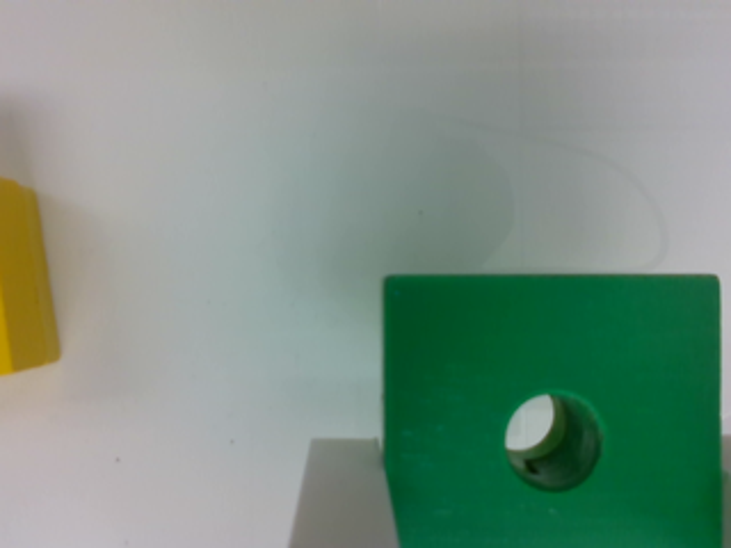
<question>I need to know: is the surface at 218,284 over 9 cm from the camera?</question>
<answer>yes</answer>
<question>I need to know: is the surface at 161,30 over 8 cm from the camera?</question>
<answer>yes</answer>
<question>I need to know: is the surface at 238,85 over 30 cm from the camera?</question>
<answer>no</answer>
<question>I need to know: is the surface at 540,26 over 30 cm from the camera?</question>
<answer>no</answer>
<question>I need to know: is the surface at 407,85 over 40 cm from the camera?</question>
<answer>no</answer>
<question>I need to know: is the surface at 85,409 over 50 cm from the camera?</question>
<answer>no</answer>
